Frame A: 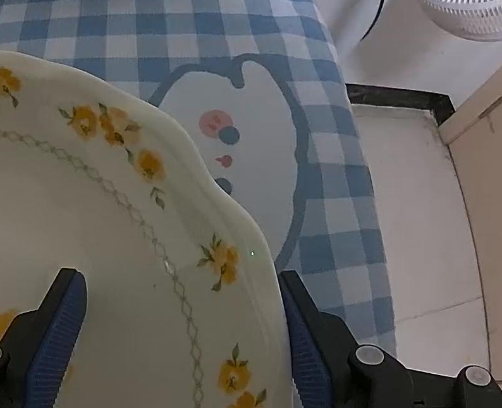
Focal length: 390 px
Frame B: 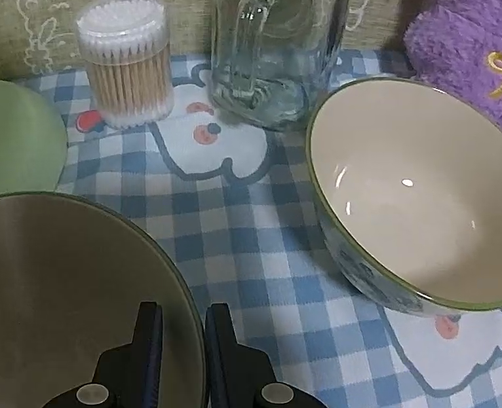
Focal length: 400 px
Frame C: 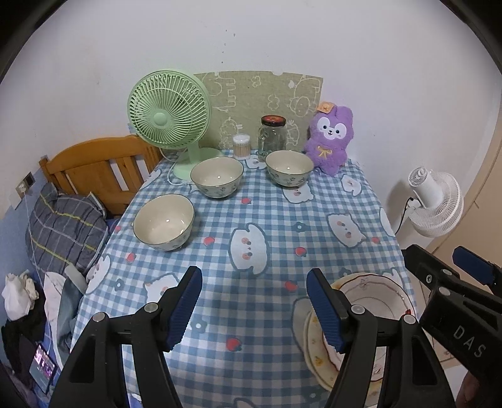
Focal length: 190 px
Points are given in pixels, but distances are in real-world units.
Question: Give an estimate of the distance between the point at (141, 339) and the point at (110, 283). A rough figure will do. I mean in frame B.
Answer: 2 inches

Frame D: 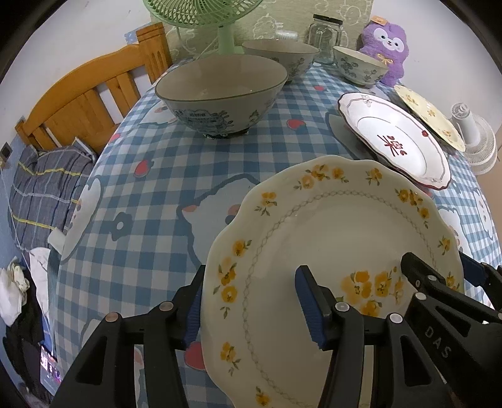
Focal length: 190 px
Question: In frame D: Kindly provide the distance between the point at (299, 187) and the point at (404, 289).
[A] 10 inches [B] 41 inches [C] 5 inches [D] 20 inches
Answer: C

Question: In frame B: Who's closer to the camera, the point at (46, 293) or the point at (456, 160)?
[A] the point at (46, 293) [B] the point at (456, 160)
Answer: A

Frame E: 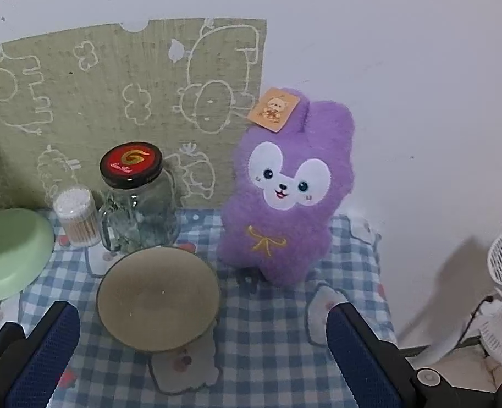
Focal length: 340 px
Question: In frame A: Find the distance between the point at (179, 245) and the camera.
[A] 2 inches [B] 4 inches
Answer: B

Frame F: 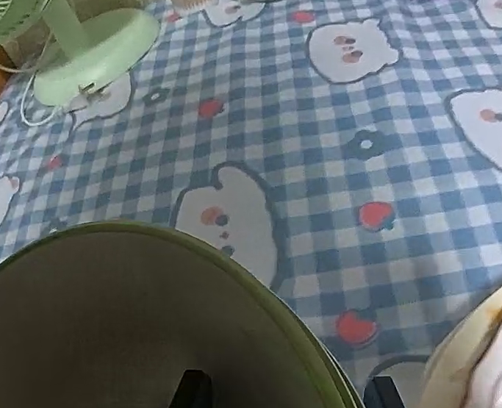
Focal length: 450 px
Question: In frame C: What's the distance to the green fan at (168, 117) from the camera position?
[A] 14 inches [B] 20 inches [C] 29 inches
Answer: A

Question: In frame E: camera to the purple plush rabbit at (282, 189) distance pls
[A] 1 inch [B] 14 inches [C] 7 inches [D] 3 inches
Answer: B

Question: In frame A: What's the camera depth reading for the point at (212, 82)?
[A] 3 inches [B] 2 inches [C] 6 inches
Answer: C

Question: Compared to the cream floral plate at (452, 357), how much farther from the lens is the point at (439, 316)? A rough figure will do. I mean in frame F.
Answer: 2 inches

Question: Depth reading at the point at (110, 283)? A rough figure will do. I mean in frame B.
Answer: 5 inches

